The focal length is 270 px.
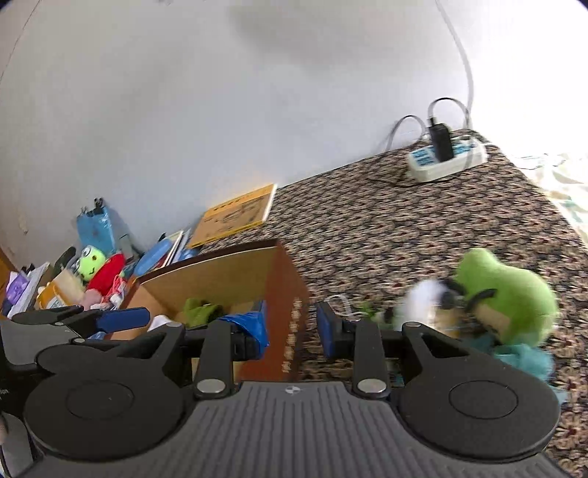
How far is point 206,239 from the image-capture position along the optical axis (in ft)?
2.36

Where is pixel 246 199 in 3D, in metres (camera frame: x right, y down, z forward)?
(-0.143, -0.118, 0.790)

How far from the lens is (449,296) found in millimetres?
231

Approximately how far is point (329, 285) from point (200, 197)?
59.0 centimetres

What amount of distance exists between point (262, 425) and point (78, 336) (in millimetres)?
150

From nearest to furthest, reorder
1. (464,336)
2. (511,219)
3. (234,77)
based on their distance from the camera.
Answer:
(464,336), (511,219), (234,77)

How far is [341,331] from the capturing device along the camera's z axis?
95mm

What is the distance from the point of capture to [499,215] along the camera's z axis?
34.4 cm

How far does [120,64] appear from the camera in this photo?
0.57 m

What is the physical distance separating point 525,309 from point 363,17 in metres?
0.66

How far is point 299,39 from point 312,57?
5.8cm

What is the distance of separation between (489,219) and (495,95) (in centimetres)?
45.7

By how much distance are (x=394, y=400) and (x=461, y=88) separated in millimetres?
759

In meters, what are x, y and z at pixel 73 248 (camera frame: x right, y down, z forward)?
(-0.937, 0.036, 0.882)

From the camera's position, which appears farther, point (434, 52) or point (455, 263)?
point (434, 52)

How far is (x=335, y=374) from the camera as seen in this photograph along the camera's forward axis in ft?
0.98

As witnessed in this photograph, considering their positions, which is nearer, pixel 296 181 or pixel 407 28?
pixel 407 28

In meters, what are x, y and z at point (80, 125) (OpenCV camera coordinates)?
(-0.776, -0.415, 0.699)

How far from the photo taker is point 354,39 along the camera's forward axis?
1.678 ft

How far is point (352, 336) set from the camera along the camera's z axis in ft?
0.30

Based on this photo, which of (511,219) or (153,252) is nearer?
(511,219)

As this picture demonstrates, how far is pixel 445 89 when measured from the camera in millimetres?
543

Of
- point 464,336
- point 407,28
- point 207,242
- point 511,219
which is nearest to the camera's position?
point 464,336
